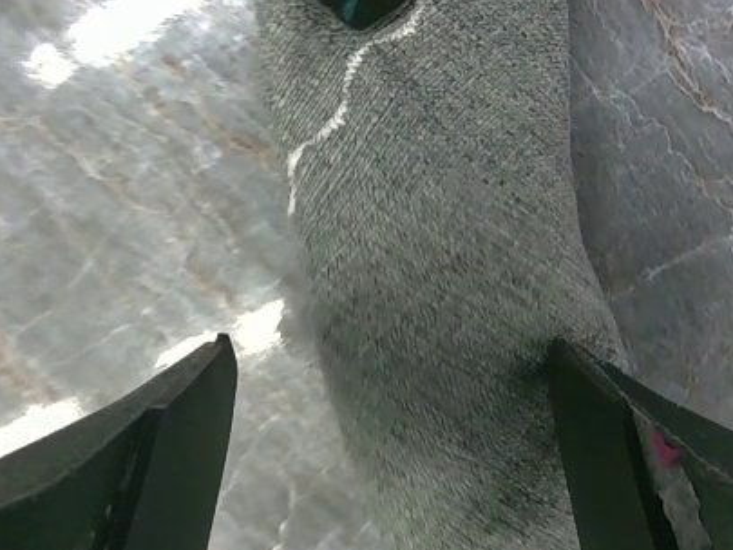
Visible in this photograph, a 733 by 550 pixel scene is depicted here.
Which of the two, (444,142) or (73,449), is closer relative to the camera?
(73,449)

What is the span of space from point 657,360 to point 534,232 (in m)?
0.059

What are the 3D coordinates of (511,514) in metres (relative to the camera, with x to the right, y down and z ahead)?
(0.031, 0.051, 0.151)

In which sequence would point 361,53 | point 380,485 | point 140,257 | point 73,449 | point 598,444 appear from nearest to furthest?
point 73,449 < point 598,444 < point 361,53 < point 380,485 < point 140,257

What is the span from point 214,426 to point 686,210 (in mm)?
117

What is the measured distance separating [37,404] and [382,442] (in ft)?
0.342

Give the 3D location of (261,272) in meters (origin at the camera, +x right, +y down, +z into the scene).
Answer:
(-0.026, -0.001, 0.181)

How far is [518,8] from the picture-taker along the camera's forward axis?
0.441ft

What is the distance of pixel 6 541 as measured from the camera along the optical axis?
0.066 m

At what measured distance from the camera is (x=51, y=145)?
17.7 centimetres

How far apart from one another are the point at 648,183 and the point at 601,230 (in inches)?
0.61

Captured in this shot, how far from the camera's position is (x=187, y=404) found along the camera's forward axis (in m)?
0.118

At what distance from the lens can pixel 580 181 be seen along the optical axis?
16.5 cm

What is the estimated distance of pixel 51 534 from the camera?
7.4 cm

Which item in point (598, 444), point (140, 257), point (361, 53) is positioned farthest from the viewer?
point (140, 257)

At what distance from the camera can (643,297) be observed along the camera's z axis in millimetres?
171

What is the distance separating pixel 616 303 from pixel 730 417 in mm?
44

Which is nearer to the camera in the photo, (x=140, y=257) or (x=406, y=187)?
(x=406, y=187)

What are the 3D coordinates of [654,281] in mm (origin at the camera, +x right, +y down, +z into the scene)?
(70, 2, 170)

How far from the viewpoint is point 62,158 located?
178 millimetres

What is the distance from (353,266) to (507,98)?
0.150ft

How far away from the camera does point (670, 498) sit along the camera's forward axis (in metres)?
0.085

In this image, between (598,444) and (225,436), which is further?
(225,436)
